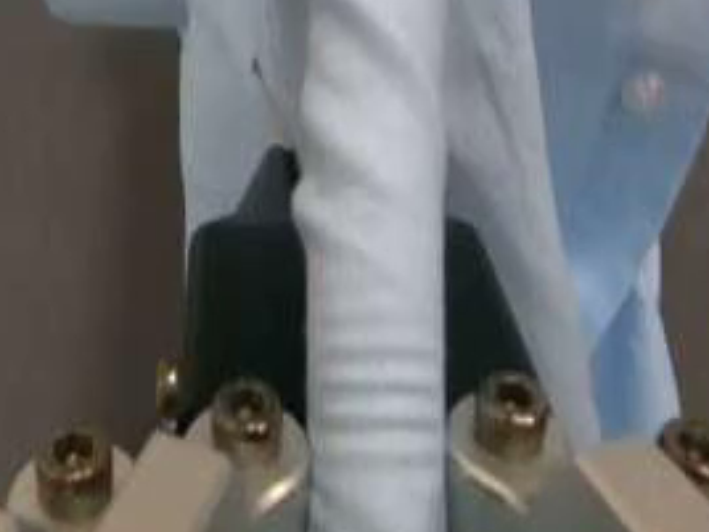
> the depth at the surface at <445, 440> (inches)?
Roughly 4.1 inches from the viewpoint.
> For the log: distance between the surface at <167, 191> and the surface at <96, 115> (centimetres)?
Roughly 8.2 centimetres in a straight line.
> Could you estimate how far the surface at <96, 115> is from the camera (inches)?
Roughly 24.1 inches from the viewpoint.
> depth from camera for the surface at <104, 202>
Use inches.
That's 22.7 inches.
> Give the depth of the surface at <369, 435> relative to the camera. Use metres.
Around 0.099 metres.
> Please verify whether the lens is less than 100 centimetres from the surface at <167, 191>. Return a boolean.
true
